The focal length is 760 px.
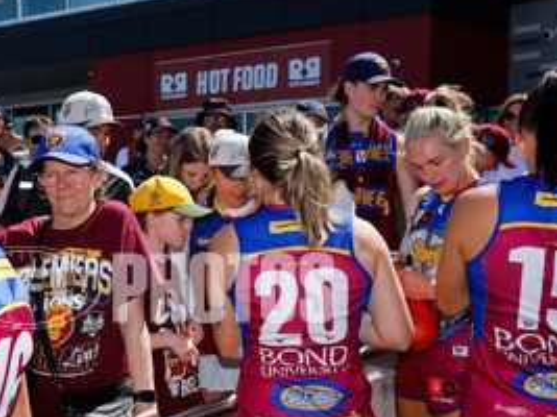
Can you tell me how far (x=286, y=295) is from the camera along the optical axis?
2564mm

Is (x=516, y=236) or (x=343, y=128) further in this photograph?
(x=343, y=128)

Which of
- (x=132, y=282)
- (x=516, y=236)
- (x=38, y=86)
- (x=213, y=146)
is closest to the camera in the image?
(x=516, y=236)

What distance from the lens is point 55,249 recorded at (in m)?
3.07

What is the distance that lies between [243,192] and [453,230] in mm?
1522

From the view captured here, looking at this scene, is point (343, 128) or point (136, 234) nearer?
point (136, 234)

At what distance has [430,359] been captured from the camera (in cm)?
344

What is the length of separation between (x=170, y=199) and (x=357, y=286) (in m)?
1.24

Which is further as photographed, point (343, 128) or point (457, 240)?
point (343, 128)

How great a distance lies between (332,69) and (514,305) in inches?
427

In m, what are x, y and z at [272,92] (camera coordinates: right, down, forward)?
(-0.15, -2.01, 13.72)

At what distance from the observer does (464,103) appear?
177 inches

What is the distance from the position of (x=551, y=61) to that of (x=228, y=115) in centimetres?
823

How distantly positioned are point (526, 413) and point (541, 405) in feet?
0.17

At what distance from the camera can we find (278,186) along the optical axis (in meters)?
2.66

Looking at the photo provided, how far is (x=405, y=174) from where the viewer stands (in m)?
5.10

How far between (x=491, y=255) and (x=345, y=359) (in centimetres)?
58

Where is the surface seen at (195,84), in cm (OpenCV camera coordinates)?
(-157, -229, 1428)

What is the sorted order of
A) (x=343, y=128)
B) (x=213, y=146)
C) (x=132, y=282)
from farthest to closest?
(x=343, y=128) > (x=213, y=146) > (x=132, y=282)

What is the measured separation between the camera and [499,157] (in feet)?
14.8

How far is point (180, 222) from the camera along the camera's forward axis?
367 centimetres

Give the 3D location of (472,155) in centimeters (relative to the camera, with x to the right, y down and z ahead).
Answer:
(85, -23, 365)

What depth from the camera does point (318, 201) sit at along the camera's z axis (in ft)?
8.64
